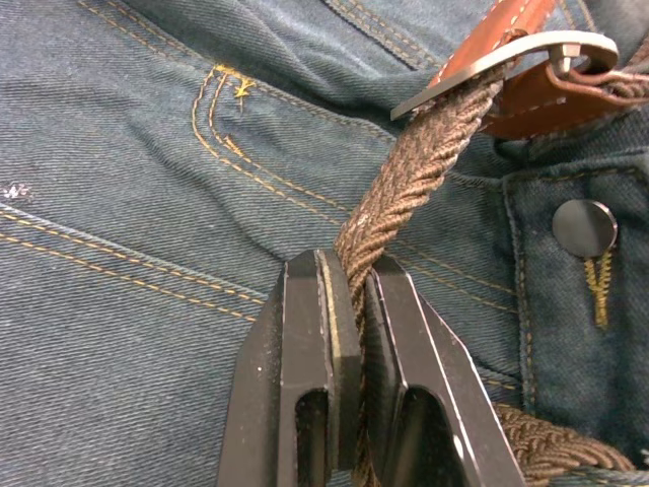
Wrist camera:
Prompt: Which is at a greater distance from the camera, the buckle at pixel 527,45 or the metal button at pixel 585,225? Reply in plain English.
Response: Of the buckle at pixel 527,45 and the metal button at pixel 585,225, the more remote from the camera is the metal button.

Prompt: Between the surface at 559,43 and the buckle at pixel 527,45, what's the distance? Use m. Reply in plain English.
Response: The estimated distance from the buckle at pixel 527,45 to the surface at 559,43 is 0.007m.

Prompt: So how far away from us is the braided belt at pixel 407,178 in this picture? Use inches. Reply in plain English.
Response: Along the camera's viewing axis, the braided belt at pixel 407,178 is 3.1in out.

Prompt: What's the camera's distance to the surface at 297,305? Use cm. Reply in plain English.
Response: The surface at 297,305 has a depth from the camera of 6.8cm.

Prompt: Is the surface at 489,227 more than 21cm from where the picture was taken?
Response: no

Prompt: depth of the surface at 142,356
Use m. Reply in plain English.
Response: From the viewpoint of this photo, the surface at 142,356 is 0.106m away.

